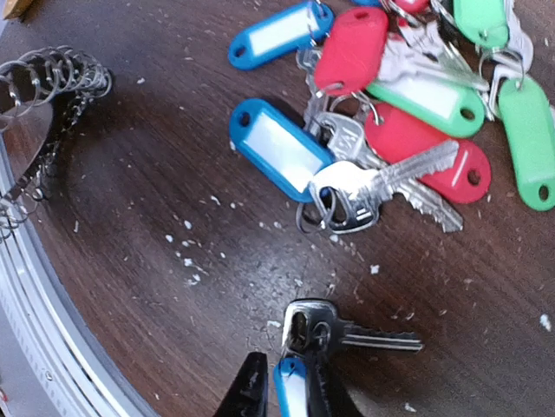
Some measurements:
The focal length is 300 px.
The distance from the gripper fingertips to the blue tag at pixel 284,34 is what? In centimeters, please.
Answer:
13 centimeters
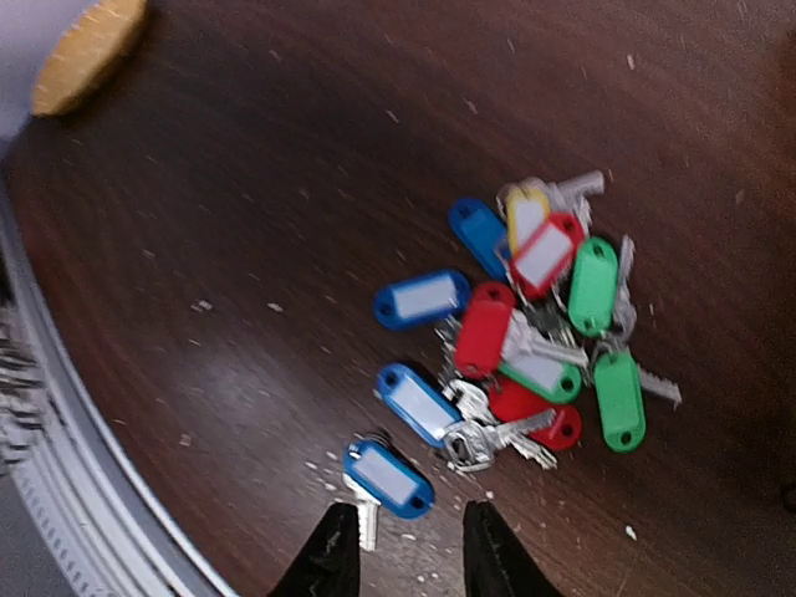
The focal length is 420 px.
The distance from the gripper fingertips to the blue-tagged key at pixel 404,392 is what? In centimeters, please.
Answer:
11 centimeters
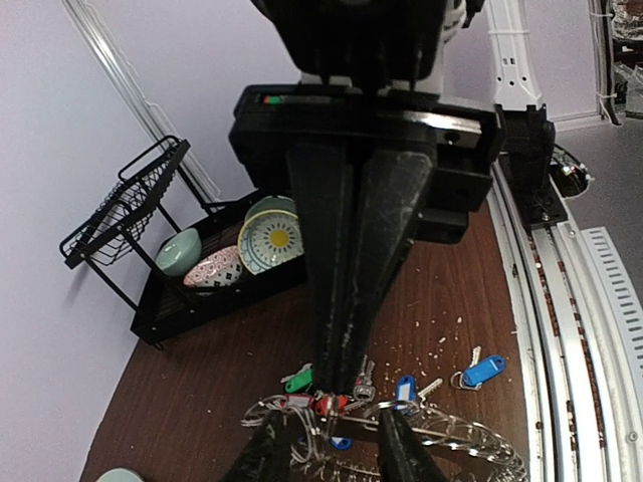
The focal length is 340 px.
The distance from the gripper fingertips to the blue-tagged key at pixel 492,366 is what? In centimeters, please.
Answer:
29 centimeters
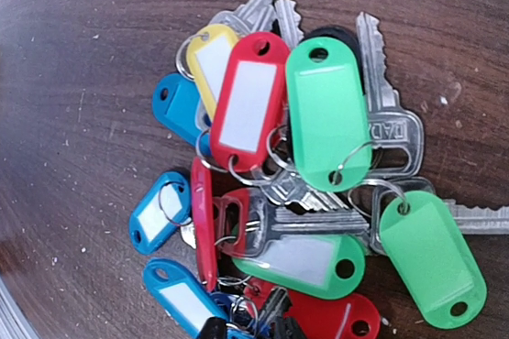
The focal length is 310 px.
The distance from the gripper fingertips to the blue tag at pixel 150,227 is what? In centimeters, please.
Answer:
7 centimeters
